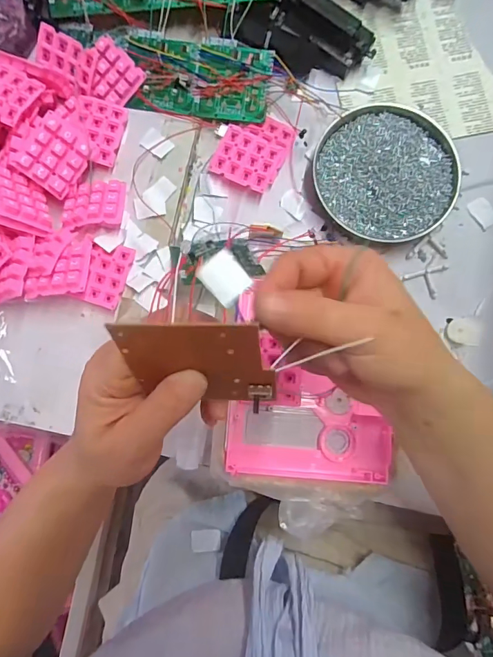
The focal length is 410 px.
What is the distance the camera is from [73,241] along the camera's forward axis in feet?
1.195

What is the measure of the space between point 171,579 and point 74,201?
378 mm

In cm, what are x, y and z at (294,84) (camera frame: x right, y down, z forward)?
(4.6, -23.6, 39.2)

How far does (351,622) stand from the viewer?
0.281m

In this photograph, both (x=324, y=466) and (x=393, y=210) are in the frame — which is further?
(x=393, y=210)

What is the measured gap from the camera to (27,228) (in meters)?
0.360

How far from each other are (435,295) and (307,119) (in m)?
0.216

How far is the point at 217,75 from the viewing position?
0.396 m

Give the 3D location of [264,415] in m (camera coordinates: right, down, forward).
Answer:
(0.016, 0.074, 0.344)

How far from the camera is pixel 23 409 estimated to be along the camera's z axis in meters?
0.373

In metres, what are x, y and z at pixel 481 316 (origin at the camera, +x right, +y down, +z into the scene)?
(0.225, -0.012, 0.387)

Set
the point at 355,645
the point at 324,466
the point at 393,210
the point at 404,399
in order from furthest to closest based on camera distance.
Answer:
1. the point at 393,210
2. the point at 324,466
3. the point at 355,645
4. the point at 404,399

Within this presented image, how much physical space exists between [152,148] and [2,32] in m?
0.154

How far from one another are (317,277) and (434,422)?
11.0 centimetres

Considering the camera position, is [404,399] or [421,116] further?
[421,116]

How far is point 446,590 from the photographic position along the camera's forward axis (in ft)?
1.323

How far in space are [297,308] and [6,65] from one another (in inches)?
14.35

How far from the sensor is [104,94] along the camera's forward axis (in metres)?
0.402

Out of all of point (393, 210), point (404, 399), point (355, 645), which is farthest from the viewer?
point (393, 210)

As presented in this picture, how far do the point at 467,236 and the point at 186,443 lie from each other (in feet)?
1.102

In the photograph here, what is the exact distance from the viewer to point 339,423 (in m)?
0.345

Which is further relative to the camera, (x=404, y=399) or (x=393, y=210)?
(x=393, y=210)

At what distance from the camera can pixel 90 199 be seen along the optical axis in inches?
14.72
